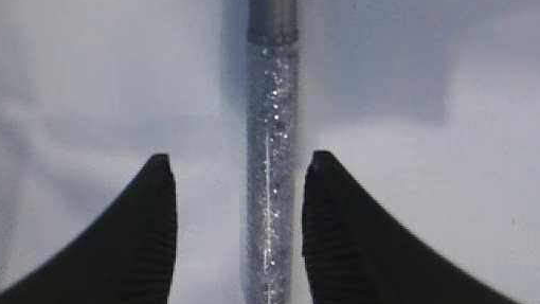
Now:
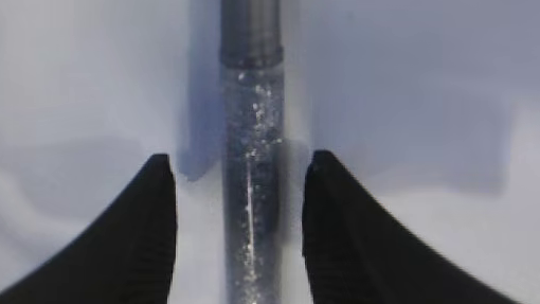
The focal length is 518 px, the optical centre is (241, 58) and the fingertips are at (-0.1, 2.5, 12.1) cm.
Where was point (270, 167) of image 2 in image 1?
[287, 127]
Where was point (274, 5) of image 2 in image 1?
out of view
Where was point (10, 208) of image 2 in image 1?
[64, 164]
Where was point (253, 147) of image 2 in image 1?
[273, 110]
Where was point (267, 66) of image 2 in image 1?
[286, 43]
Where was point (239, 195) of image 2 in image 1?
[259, 151]
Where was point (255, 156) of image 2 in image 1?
[274, 117]
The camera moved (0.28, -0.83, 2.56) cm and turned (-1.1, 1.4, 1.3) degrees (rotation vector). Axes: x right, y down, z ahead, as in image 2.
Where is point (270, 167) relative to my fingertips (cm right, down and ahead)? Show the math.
In image 1: (287, 127)
Lens distortion: small
Corrected for the turn = (287, 127) rotated by (1.1, -1.4, -1.3) degrees = (276, 116)
Disparity in y = 116 - 167 = -51 px
Pixels from centre = 116 - 58 = 58 px
Depth = (focal length * move down - pixels from centre * move ahead) / disparity = (518 * (-0.83) - 58 * 2.56) / (-51) = (-429.94 - 148.48) / (-51) = -578.42 / (-51) = 11.3 cm
Right of the camera = (x - centre x) * depth / focal length = (270 - 241) * 11.3 / 518 = 0.6 cm
Down from the camera = (y - centre y) * depth / focal length = (167 - 58) * 11.3 / 518 = 2.4 cm
Offset = (right, down, depth) - fingertips = (0.6, 2.4, 11.3) - (-0.1, 2.5, 12.1) = (0.7, -0.1, -0.8) cm
Between the fingers? yes
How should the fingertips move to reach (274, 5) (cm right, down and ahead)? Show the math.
In image 1: out of view, so can't triangulate
Depth by eye ≈ 10.9 cm
Right of the camera = (x - centre x) * depth / focal length = (274 - 241) * 10.9 / 518 = 0.7 cm
Down from the camera = (y - centre y) * depth / focal length = (5 - 58) * 10.9 / 518 = -1.1 cm
Offset = (right, down, depth) - fingertips = (0.7, -1.1, 10.9) - (-0.1, 2.5, 12.1) = (0.8, -3.6, -1.2) cm
Between the fingers? no
